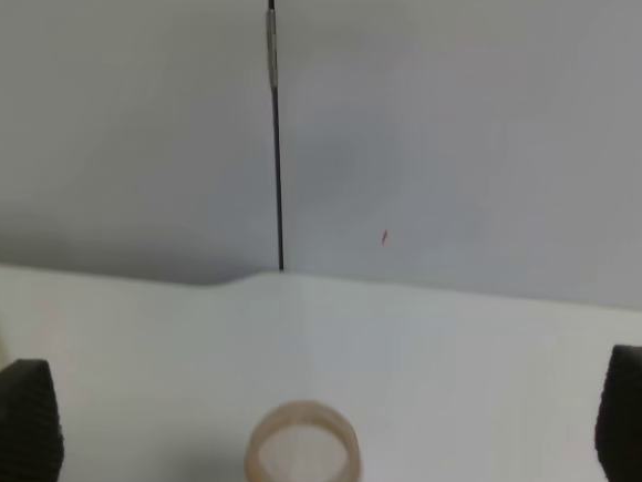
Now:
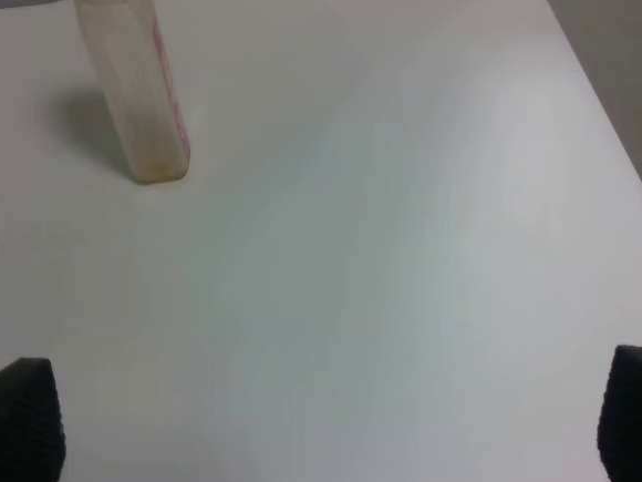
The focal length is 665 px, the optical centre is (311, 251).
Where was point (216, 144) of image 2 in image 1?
out of view
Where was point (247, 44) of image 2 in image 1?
[435, 431]
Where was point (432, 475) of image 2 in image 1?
out of view
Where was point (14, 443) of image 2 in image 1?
on the gripper
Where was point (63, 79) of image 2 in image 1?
[184, 439]
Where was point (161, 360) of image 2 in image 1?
out of view
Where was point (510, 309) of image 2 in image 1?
out of view
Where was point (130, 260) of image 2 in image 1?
out of view
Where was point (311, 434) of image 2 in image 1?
out of view
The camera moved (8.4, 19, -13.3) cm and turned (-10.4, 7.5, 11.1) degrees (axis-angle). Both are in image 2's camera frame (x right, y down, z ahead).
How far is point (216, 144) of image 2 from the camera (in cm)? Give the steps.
Match in image 1: out of view, so can't triangulate
Depth by eye ≈ 47.9 cm
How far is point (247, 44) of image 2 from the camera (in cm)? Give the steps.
Match in image 1: (435, 431)
Lens distortion: small
Corrected for the turn = (435, 431) rotated by (10.4, -7.5, -11.1) degrees = (364, 287)
Shift in y = 287 - 44 = 243 px
Pixels from centre = 287 - 251 = 36 px
Depth = (focal length · move down - pixels from centre · move ahead) / shift = (665 · 19 - 36 · (-13.3)) / 243 = (12635 - (-478.8)) / 243 = 13113.8 / 243 = 54.0 cm
